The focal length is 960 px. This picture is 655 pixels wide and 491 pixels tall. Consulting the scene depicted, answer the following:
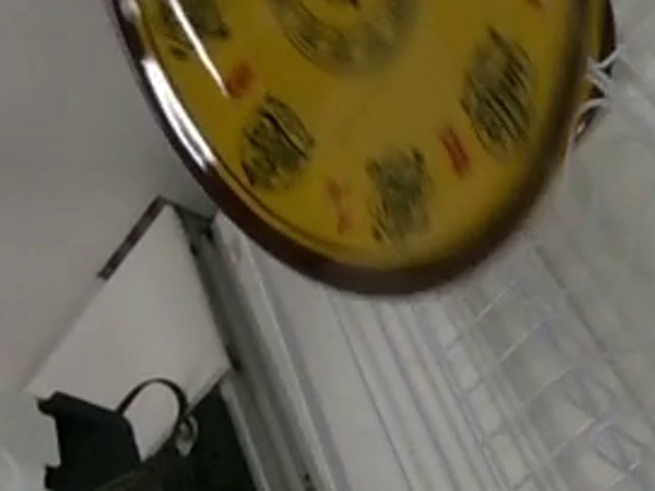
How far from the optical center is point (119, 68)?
2.428 ft

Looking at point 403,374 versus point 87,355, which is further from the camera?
point 87,355

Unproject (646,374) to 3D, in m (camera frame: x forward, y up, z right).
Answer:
(0.417, -0.058, 0.145)

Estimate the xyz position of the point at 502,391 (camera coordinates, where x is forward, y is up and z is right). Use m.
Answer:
(0.477, -0.074, 0.089)

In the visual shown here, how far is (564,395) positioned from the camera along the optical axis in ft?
1.466

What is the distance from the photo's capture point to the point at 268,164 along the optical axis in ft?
0.818

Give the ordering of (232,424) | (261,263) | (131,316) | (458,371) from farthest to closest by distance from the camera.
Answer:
(131,316) → (261,263) → (232,424) → (458,371)

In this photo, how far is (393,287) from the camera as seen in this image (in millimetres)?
213

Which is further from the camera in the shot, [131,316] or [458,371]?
[131,316]

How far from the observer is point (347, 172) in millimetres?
231

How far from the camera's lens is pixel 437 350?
520 millimetres

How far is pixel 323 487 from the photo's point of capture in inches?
21.69

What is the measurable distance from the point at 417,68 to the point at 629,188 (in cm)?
28.5

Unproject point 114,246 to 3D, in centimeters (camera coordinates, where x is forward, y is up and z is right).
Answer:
(83.4, -0.4, -17.6)

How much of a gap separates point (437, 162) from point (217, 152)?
73mm

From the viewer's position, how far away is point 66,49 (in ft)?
2.358

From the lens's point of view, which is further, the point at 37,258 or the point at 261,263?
the point at 37,258

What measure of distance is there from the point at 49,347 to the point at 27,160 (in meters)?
0.192

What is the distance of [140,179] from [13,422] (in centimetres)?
33.8

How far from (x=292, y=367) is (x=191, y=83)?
0.349 m

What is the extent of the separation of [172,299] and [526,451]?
0.366 metres

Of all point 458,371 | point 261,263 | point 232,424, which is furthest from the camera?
point 261,263

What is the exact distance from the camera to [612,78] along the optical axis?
49.9 centimetres
